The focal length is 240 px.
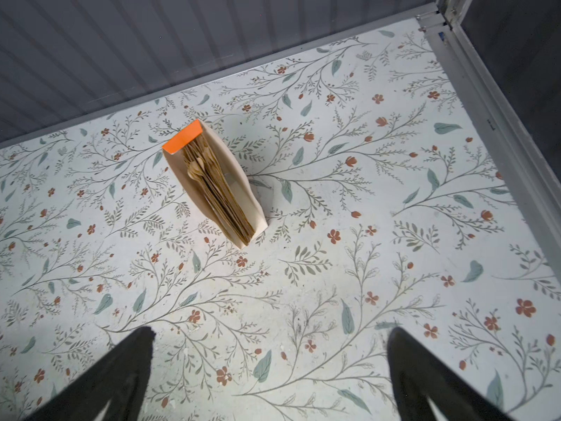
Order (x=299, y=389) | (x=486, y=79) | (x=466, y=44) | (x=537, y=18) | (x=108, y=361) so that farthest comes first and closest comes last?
(x=466, y=44) > (x=486, y=79) > (x=537, y=18) > (x=299, y=389) > (x=108, y=361)

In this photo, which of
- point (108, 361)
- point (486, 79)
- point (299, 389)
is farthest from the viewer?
point (486, 79)

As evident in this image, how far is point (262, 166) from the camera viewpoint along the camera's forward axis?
36.4cm

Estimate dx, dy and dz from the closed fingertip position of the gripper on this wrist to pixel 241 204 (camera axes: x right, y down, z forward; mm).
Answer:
(-45, -56, 203)

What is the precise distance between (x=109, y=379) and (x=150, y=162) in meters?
0.41

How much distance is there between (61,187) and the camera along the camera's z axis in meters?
0.43

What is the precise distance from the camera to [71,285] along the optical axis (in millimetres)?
363

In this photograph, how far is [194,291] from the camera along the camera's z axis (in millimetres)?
323

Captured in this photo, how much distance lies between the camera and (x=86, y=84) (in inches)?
18.08

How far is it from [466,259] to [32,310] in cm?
61.7

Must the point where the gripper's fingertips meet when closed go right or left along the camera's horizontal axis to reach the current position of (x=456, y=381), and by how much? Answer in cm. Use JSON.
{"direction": "right", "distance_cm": 5.4}

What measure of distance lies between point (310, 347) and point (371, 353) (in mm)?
66

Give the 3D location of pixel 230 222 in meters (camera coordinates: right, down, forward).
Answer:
(-0.063, 0.014, 0.289)

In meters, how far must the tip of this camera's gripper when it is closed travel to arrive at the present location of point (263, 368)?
0.22

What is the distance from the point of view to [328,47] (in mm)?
417

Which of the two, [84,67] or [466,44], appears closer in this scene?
[466,44]

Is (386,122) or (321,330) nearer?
(321,330)

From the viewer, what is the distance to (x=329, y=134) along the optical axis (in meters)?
0.36

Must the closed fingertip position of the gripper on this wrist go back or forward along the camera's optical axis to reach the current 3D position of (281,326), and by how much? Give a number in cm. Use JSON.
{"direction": "forward", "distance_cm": 19.4}

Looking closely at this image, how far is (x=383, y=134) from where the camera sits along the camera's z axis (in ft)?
1.13

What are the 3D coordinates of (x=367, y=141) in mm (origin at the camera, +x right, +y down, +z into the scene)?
(126, -94, 345)

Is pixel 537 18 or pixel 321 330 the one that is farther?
pixel 537 18

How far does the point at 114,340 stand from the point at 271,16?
54.0cm

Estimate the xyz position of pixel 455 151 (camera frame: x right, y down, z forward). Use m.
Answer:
(0.228, -0.073, 0.317)

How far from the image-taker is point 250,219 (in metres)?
0.32

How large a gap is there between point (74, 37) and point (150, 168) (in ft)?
0.80

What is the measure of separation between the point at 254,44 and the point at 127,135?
0.969 feet
